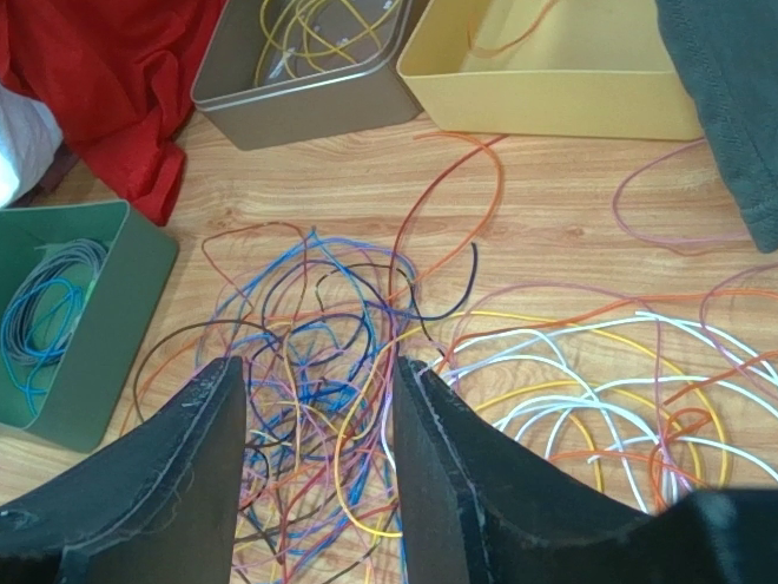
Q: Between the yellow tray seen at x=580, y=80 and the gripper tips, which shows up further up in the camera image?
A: the yellow tray seen at x=580, y=80
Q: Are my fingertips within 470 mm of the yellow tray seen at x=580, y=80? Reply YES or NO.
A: YES
